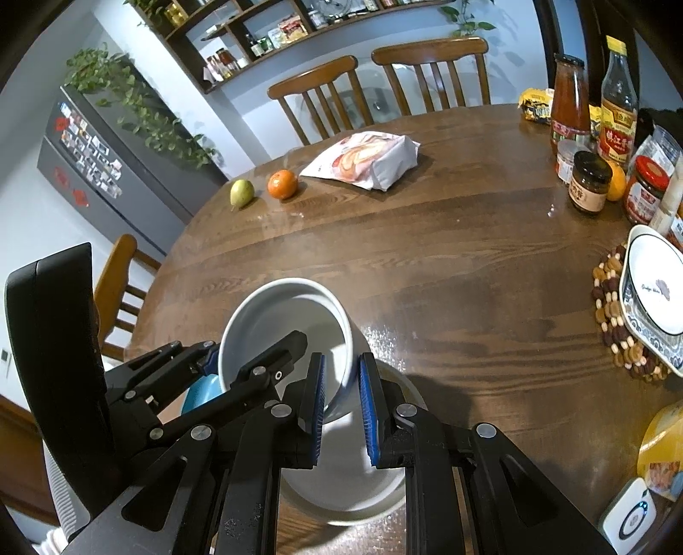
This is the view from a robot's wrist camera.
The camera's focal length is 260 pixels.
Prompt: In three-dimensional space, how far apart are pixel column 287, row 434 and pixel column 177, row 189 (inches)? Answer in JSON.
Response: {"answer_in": 59.3}

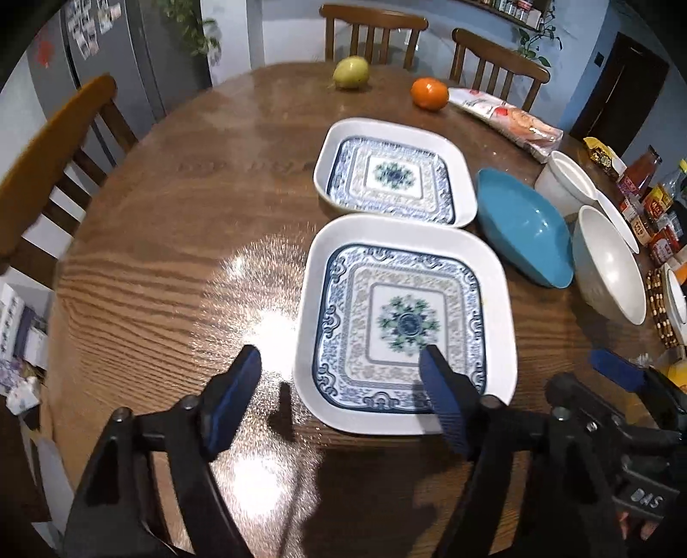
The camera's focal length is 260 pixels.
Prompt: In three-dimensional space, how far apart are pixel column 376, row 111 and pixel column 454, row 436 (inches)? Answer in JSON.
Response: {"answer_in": 15.1}

